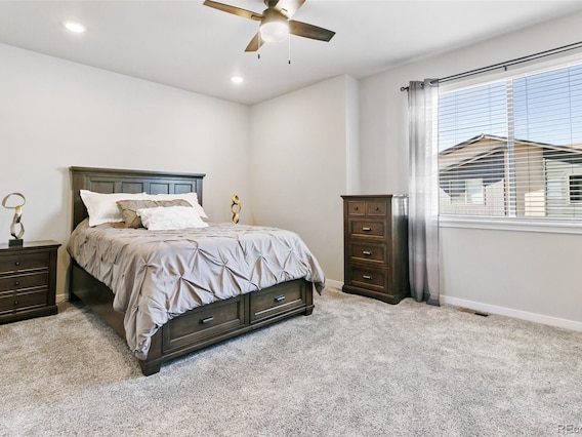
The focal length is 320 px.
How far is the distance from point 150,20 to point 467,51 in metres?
3.07

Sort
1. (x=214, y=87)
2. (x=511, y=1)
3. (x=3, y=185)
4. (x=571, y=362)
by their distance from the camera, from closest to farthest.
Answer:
(x=571, y=362), (x=511, y=1), (x=3, y=185), (x=214, y=87)

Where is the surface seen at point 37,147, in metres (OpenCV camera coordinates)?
(-2.67, -0.75, 3.38)

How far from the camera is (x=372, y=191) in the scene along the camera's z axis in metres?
3.99

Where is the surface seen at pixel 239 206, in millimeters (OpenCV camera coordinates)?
(-770, -175, 4733)

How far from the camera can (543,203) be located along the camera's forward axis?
2.81 meters

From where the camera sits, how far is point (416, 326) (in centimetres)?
270

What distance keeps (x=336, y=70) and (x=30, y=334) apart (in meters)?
4.00

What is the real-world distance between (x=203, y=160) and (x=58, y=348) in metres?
2.98

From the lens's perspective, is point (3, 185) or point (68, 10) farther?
point (3, 185)

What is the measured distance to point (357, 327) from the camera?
2684 millimetres

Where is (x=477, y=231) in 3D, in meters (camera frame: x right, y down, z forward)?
(1.89, 0.13, 3.17)

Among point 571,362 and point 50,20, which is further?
point 50,20

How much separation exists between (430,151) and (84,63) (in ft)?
13.1

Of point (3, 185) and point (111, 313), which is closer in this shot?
point (111, 313)

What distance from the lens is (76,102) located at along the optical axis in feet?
11.9

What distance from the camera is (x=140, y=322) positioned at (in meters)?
1.88

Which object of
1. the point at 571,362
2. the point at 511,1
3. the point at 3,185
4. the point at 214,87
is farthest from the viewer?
the point at 214,87

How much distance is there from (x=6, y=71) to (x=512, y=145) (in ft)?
16.5

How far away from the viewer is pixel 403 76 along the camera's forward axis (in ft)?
12.1

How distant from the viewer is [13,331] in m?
2.63

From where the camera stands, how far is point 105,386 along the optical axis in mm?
1851

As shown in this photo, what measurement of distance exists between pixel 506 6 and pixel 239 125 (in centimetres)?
364
